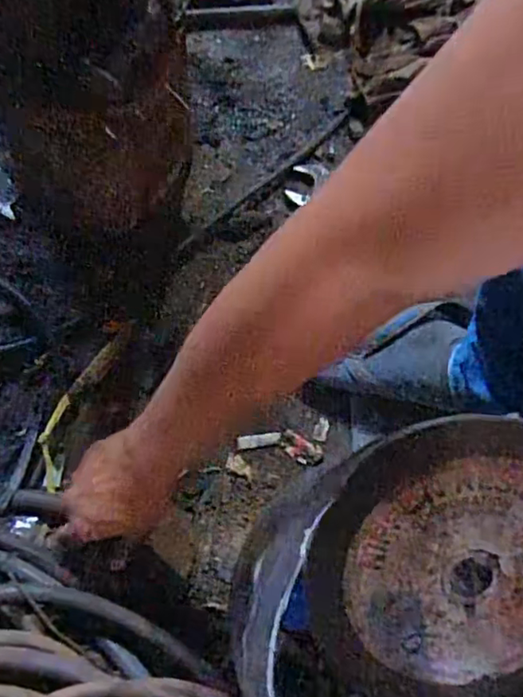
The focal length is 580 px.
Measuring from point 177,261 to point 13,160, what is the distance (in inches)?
9.02

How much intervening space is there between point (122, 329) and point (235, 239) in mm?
161

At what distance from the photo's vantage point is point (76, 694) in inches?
16.21

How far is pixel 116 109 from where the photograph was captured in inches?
25.76

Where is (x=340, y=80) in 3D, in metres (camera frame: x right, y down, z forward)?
(0.096, -0.334, 0.714)

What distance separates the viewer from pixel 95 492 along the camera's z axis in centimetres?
44.9

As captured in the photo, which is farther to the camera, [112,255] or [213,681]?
[112,255]

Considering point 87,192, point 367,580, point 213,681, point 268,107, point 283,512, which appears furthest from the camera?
point 268,107

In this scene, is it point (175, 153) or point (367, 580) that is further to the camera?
point (175, 153)

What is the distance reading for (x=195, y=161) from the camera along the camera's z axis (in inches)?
25.99

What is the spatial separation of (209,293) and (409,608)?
370mm

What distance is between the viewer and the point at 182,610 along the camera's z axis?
0.53 m

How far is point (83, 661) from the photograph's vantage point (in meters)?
0.45

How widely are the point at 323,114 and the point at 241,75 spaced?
0.12 m

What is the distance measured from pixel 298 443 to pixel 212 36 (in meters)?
0.52

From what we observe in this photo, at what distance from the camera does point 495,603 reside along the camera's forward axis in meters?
0.37

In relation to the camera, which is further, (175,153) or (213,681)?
(175,153)

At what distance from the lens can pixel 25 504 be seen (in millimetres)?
525

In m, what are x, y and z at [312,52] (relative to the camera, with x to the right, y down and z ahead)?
(0.064, -0.378, 0.727)

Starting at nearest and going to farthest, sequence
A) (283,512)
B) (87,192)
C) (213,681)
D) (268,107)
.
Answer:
(213,681) → (283,512) → (87,192) → (268,107)

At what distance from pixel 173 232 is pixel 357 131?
0.26 meters

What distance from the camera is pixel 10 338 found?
1.916 ft

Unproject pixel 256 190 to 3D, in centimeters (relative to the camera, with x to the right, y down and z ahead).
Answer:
(-0.7, -18.3, 65.9)
